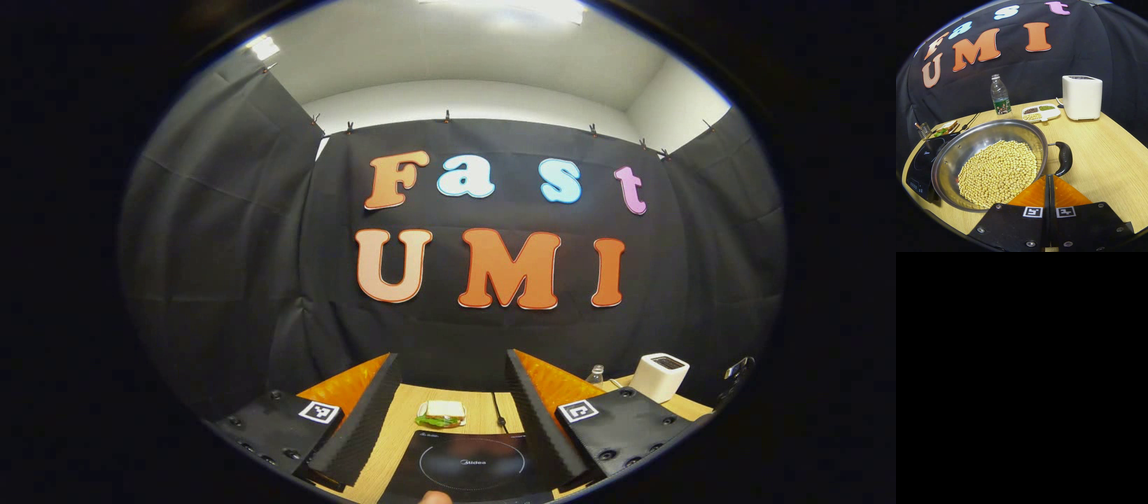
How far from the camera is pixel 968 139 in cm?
29.3

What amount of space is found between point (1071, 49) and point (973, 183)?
0.830 meters

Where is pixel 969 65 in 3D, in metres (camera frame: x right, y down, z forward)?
(-0.355, -0.412, 0.548)

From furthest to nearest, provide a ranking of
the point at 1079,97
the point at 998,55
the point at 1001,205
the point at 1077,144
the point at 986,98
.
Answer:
1. the point at 986,98
2. the point at 998,55
3. the point at 1079,97
4. the point at 1077,144
5. the point at 1001,205

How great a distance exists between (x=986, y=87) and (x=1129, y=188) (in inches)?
30.76

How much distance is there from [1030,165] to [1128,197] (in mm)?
206

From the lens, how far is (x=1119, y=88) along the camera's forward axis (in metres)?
0.453

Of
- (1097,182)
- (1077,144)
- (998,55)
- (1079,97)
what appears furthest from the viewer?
(998,55)

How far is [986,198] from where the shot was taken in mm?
159

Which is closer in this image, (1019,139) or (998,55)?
(1019,139)

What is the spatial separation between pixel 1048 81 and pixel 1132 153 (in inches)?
24.04

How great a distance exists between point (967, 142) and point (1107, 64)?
0.829 meters

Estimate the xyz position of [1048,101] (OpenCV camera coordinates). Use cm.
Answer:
(14.3, -16.0, 59.8)

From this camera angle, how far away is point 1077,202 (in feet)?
0.213

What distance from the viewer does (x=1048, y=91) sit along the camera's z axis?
2.142 feet

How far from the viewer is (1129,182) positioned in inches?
4.11

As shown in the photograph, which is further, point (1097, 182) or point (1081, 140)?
point (1081, 140)

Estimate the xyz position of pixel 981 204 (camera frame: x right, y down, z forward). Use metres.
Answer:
(-0.087, 0.156, 0.147)

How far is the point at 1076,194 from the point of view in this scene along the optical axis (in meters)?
0.077

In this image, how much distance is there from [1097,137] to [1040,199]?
0.825ft

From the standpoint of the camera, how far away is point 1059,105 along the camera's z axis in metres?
0.495

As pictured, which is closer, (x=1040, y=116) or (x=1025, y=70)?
(x=1040, y=116)

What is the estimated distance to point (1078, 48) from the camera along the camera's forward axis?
1.539 ft
